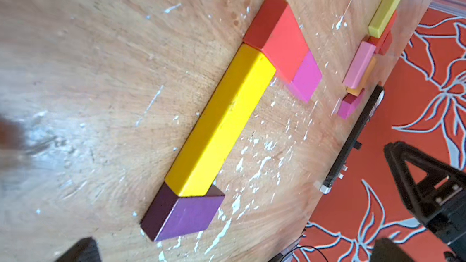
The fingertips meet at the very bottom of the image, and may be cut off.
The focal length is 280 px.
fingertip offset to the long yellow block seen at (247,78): right by 0.3 inches, up by 0.9 inches and forward by 3.3 inches
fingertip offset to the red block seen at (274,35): right by 0.9 inches, up by 1.7 inches and forward by 3.7 inches
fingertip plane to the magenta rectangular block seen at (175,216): 2.1 inches
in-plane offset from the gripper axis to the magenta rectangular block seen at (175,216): left by 1.3 inches and down by 1.8 inches
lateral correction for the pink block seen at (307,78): right
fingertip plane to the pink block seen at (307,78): 5.8 inches
